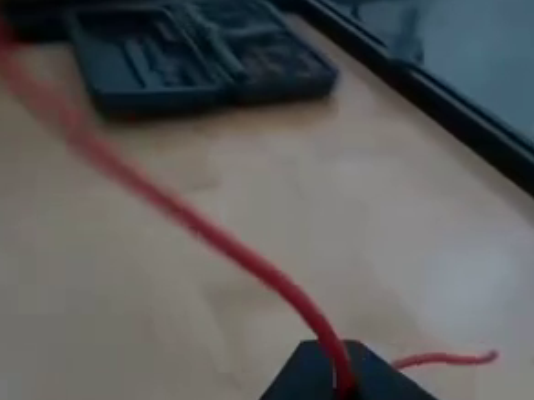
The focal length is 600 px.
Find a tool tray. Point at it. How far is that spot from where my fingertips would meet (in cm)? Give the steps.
Where the fingertips would meet: pixel (332, 368), depth ≈ 10.9 cm
Tool tray: pixel (183, 55), depth ≈ 45.3 cm
Ahead = object depth - fingertip depth = 45.3 - 10.9 = 34.4 cm
Right of the fingertips ≈ -8.0 cm
Down from the fingertips ≈ -18.0 cm
Total distance = √(ahead² + right² + down²) = √(34.4² + (-8.0)² + (-18.0)²) = 39.6 cm
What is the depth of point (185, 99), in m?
0.405
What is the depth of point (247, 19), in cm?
49.1
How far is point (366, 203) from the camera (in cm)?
35.0
